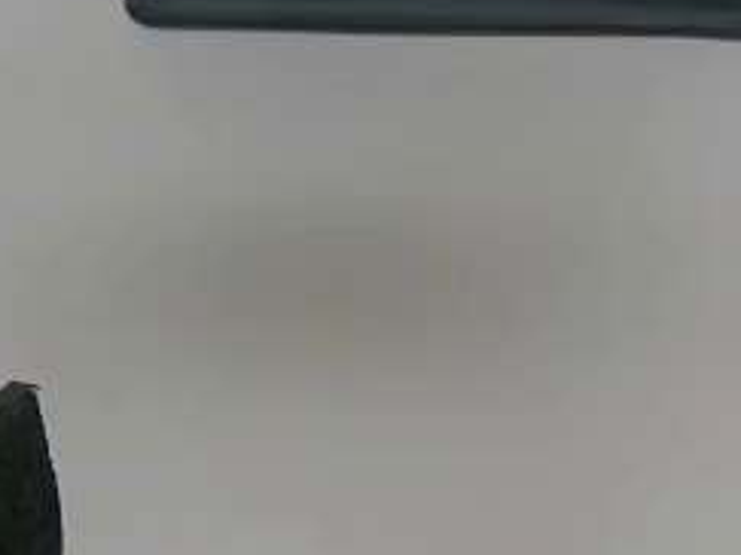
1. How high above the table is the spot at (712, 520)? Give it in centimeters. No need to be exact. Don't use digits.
Zero centimetres
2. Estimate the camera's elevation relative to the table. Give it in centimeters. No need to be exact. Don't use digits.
Forty-three centimetres
